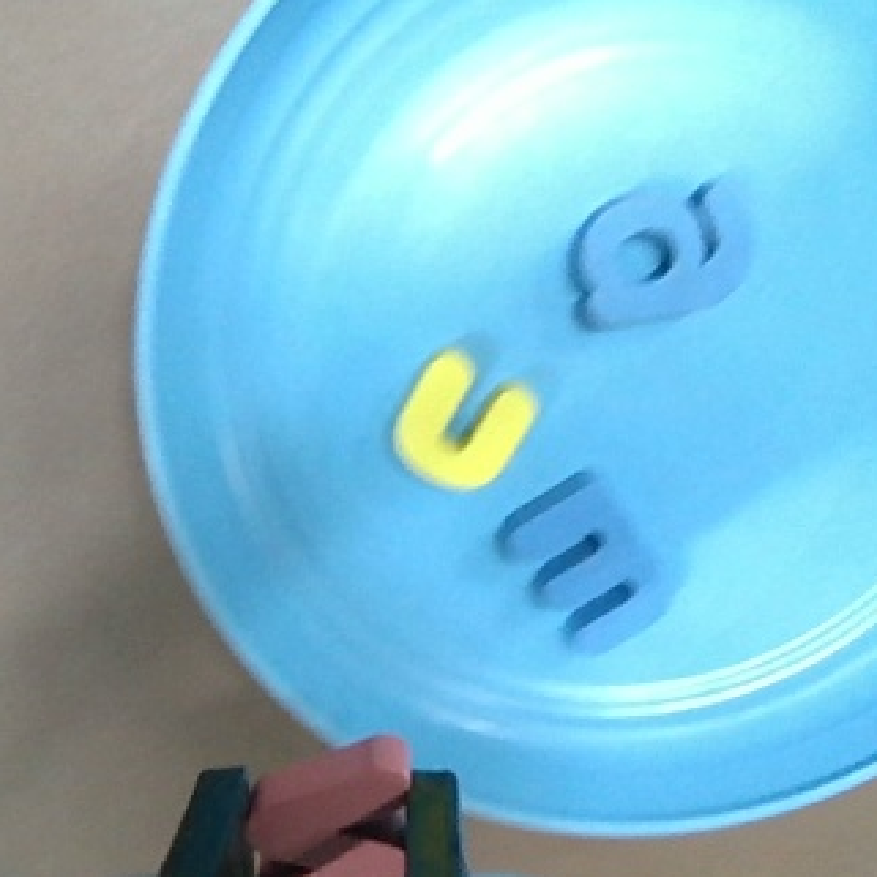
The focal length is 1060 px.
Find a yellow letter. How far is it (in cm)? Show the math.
Position in the image: (452, 452)
Endpoints: (407, 394), (512, 454)
Span in pixels = sqrt((512 - 407)^2 + (454 - 394)^2) = 121 px
Real span: about 2.4 cm
Depth = focal length * real span / span in pixels = 1060 * 2.4 / 121 = 21.0 cm
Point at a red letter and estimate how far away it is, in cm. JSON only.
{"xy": [337, 818], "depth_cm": 14.9}
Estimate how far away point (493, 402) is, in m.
0.209
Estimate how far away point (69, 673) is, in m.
0.231
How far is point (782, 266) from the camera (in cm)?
20.7
